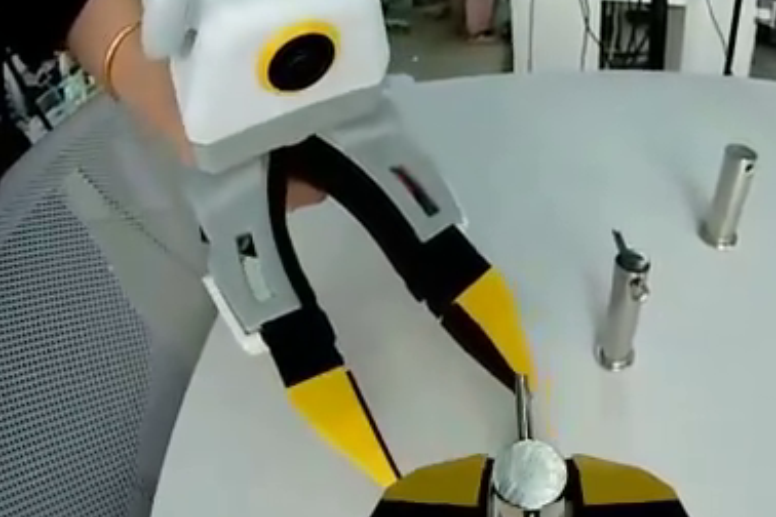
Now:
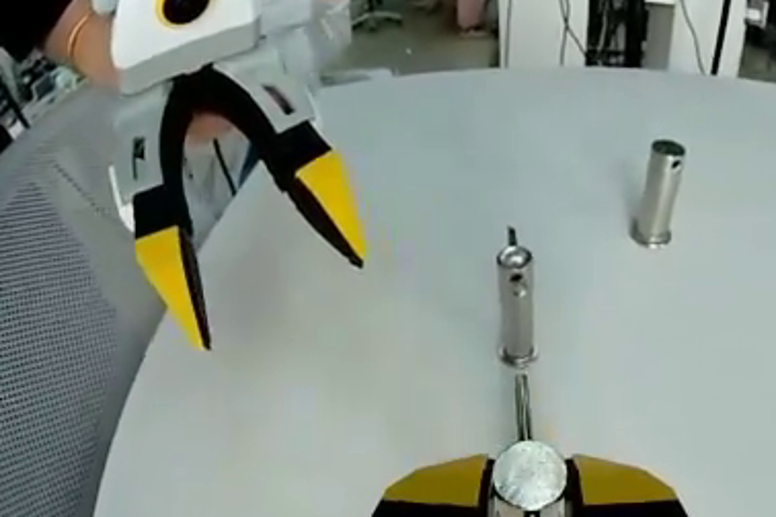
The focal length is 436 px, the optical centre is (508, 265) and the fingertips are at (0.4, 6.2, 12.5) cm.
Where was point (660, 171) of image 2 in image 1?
[733, 174]
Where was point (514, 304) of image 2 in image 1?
[628, 308]
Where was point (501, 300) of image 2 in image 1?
[612, 303]
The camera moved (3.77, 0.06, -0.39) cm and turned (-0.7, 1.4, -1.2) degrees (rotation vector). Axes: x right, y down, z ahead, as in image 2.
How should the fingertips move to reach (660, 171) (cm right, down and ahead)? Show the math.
Match in image 1: (733, 174)
Lens distortion: too large to triangulate
Depth by eye ~ 22.3 cm
Right of the camera ~ 8.2 cm
Down from the camera ~ -5.1 cm
From the fingertips = (right, down, depth) - fingertips = (8.2, -5.1, 22.3) - (0.4, 6.2, 12.5) = (7.8, -11.3, 9.8) cm
Is that point where the fingertips would close? no
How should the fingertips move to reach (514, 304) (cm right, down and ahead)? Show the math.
Match in image 1: (628, 308)
Lens distortion: small
Corrected for the turn = (628, 308) rotated by (0.7, -1.4, 1.2) degrees = (616, 305)
Shift in x = 616 - 514 = 102 px
Pixels from centre = 616 - 508 = 108 px
Depth = (focal length * move right - pixels from centre * move ahead) / shift = (436 * 3.77 - 108 * (-0.39)) / 102 = (1643.72 - (-42.12)) / 102 = 1685.84 / 102 = 16.5 cm
Right of the camera = (x - centre x) * depth / focal length = (514 - 508) * 16.5 / 436 = 0.2 cm
Down from the camera = (y - centre y) * depth / focal length = (304 - 265) * 16.5 / 436 = 1.5 cm
From the fingertips = (right, down, depth) - fingertips = (0.2, 1.5, 16.5) - (0.4, 6.2, 12.5) = (-0.2, -4.7, 4.0) cm
Is that point where the fingertips would close? no
